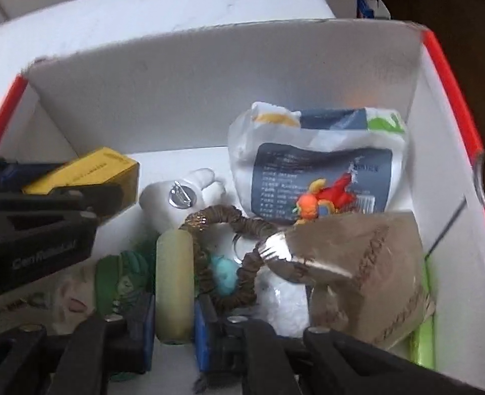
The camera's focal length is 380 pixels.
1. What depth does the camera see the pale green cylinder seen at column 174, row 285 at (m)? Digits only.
0.139
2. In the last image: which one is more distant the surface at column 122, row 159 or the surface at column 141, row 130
surface at column 141, row 130
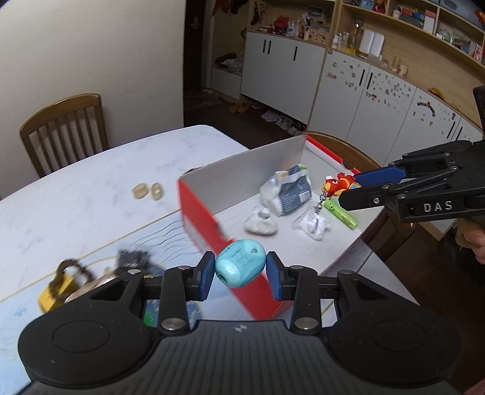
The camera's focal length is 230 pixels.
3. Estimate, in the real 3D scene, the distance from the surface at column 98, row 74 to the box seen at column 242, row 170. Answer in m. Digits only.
1.025
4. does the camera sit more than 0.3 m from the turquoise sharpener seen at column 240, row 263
no
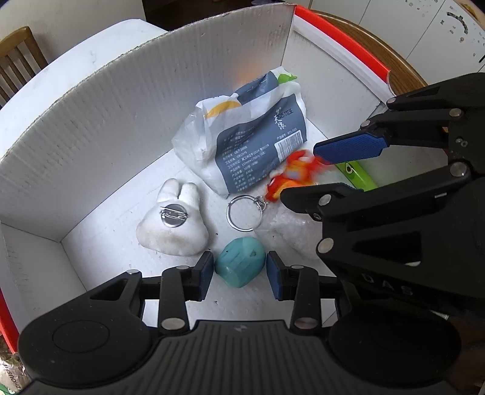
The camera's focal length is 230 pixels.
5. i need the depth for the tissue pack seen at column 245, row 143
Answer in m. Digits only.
0.164
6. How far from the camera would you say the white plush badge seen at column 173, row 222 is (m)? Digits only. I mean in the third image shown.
0.153
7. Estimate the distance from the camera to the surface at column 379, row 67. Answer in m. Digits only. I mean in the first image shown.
0.221
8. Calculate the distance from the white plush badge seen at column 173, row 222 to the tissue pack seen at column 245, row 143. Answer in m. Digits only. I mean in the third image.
0.077
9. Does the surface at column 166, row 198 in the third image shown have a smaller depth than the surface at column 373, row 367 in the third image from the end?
no
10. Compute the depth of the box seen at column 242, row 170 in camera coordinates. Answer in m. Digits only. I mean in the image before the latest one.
0.381
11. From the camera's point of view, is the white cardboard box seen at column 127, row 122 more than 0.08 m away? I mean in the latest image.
yes
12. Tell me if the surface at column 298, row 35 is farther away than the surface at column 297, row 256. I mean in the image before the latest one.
yes
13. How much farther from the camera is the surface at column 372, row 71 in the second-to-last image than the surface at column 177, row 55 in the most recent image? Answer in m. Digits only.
1.205
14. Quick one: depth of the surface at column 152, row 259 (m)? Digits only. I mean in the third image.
0.168
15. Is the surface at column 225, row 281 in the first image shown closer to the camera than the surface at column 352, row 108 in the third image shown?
no
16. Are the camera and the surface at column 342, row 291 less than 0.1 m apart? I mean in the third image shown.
yes
